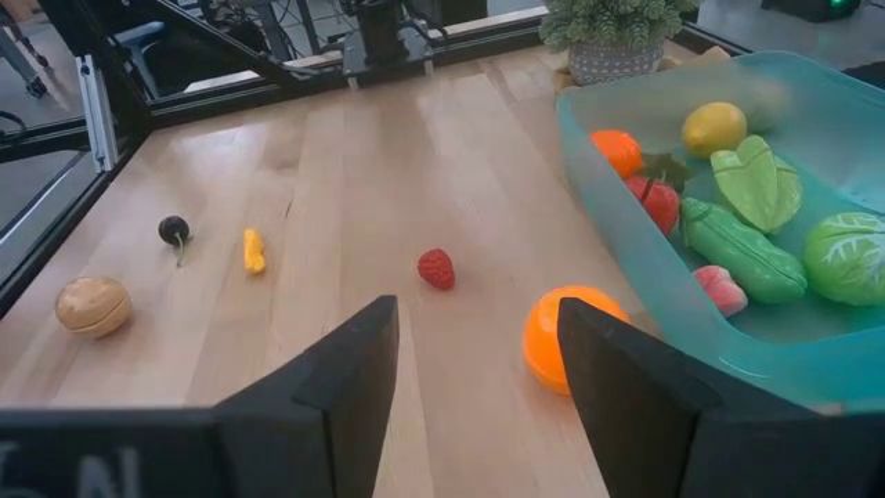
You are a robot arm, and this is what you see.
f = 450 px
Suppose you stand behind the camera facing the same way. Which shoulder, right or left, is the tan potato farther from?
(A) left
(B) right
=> (B)
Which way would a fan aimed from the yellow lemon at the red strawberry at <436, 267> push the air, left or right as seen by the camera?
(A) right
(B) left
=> (B)
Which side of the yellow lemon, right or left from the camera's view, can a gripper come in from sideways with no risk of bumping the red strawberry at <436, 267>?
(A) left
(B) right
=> (B)
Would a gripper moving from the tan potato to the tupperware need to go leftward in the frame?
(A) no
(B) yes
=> (A)
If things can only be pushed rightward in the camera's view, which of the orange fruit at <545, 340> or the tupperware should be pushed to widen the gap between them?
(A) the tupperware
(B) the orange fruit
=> (A)
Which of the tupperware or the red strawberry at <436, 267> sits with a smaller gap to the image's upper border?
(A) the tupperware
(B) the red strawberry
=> (B)
